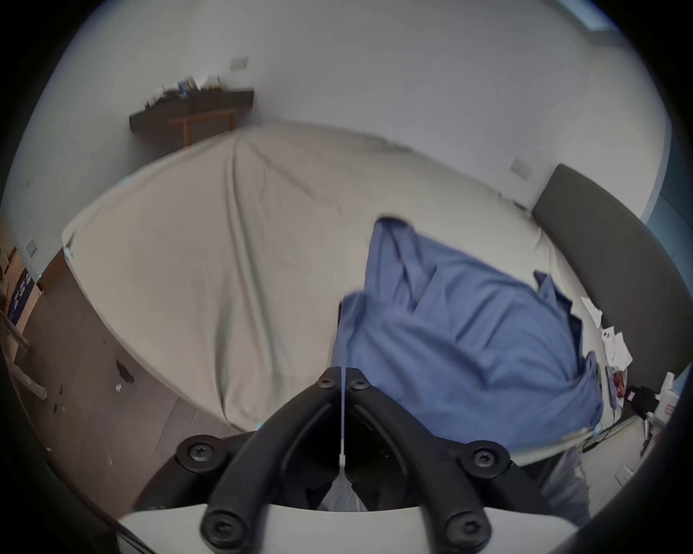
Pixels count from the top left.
- the surface at x=327, y=334 observed depth: 225 mm.
- the surface at x=218, y=380 observed depth: 160 mm.
- the surface at x=452, y=274 observed depth: 326 mm.
